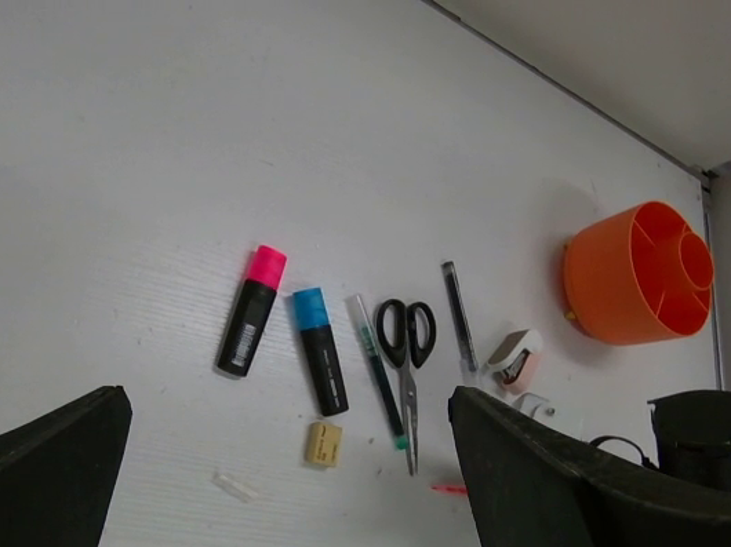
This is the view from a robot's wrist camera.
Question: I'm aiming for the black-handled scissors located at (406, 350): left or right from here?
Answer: The black-handled scissors located at (406, 350)? right.

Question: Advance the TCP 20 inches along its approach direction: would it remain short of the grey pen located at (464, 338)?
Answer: no

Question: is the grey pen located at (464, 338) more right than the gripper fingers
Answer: yes

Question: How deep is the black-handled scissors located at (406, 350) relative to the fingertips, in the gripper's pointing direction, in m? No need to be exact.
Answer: Around 0.22 metres forward.

